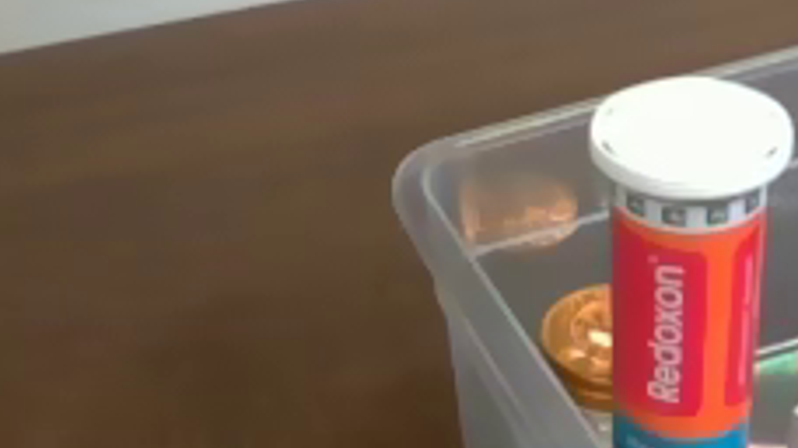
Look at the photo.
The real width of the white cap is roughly 1.4 in.
